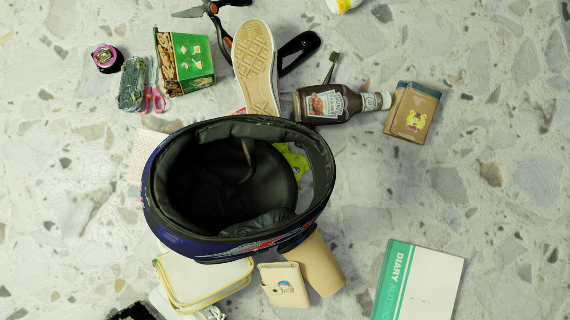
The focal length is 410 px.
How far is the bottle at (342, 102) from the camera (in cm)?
80.7
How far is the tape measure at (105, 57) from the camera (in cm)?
85.6
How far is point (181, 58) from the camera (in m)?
0.766
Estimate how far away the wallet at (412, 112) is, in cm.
82.3
